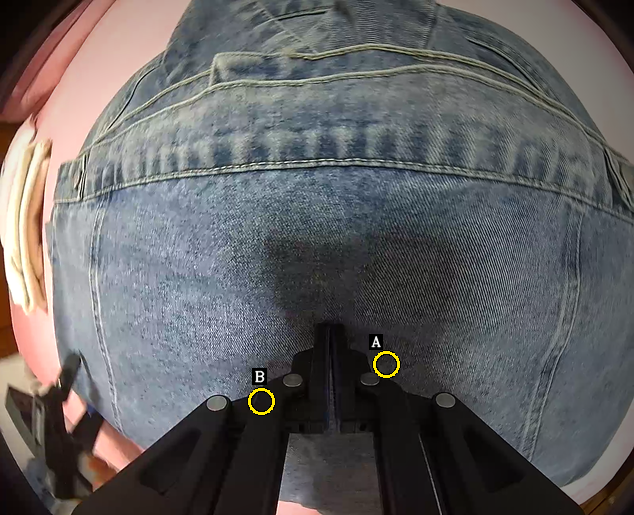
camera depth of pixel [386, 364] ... 12.1 centimetres.
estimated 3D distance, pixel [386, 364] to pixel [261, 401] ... 7.8 centimetres.
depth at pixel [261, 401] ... 6.8 centimetres.
